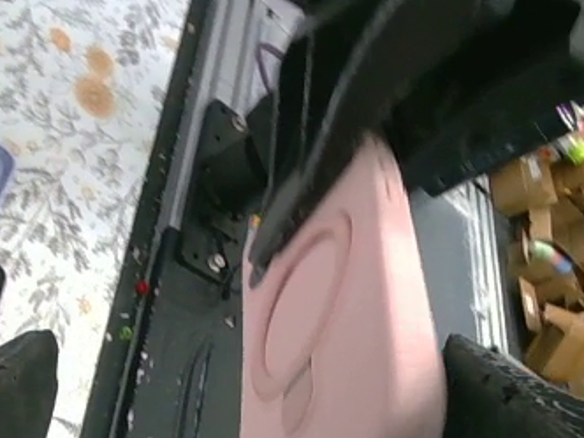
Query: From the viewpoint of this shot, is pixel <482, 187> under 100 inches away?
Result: Yes.
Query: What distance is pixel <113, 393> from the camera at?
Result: 19.0 inches.
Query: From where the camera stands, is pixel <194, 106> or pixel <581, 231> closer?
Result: Pixel <194, 106>.
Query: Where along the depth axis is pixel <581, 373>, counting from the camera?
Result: 118.5 inches.
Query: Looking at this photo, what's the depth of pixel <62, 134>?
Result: 21.3 inches.
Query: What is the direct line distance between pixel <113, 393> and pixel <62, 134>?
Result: 8.2 inches.
